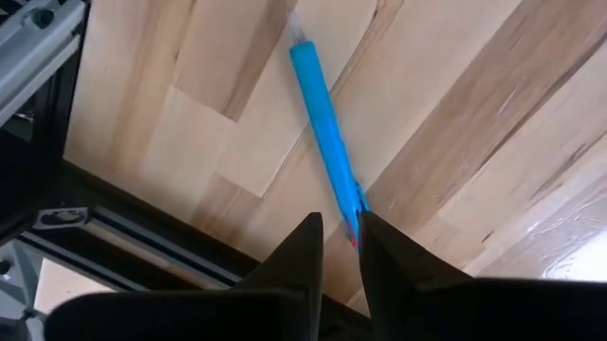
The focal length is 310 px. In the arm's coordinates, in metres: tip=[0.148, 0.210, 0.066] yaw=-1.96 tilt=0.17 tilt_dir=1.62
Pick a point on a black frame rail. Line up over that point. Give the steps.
Black frame rail: at (142, 241)
Going straight down, the gripper lands at: (349, 152)
Error right in the image ≈ -0.133 m
Error up in the image ≈ -0.064 m
Image right, in the arm's axes = (cos(yaw), sin(yaw)) = (cos(-1.96), sin(-1.96)) = (-0.379, -0.925)
Image up, in the arm's axes = (-sin(yaw), cos(yaw)) = (0.925, -0.379)
Move = error right * image right + error up * image up = -0.133 * (-0.379, -0.925) + (-0.064) * (0.925, -0.379) = (-0.009, 0.147) m
Goal = tip + move = (0.148, 0.210) + (-0.009, 0.147) = (0.139, 0.357) m
Length of the move = sqrt((-0.009)^2 + 0.147^2) = 0.147 m
Lined up before moving (within 0.02 m)? 0.147 >= 0.02, so no
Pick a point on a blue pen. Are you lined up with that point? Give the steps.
Blue pen: at (322, 133)
Going straight down, the gripper lands at: (349, 152)
Error right in the image ≈ -0.014 m
Error up in the image ≈ 0.013 m
Image right, in the arm's axes = (cos(yaw), sin(yaw)) = (cos(-1.96), sin(-1.96)) = (-0.379, -0.925)
Image up, in the arm's axes = (-sin(yaw), cos(yaw)) = (0.925, -0.379)
Move = error right * image right + error up * image up = -0.014 * (-0.379, -0.925) + 0.013 * (0.925, -0.379) = (0.017, 0.008) m
Goal = tip + move = (0.148, 0.210) + (0.017, 0.008) = (0.165, 0.218) m
Length of the move = sqrt(0.017^2 + 0.008^2) = 0.019 m
Lined up (within 0.02 m)? 0.019 < 0.02, so yes
